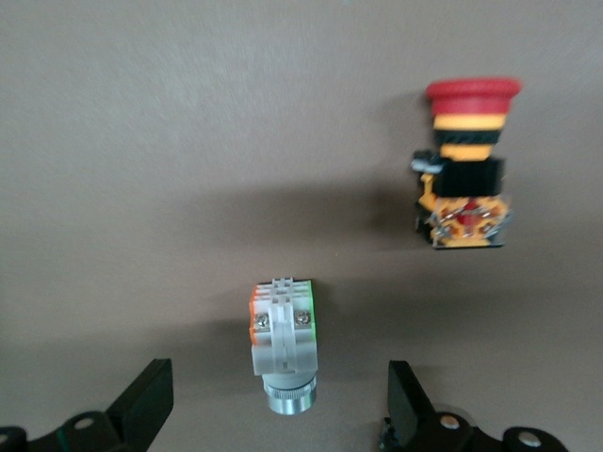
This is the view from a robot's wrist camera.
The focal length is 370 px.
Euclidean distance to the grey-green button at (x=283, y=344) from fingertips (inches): 0.5
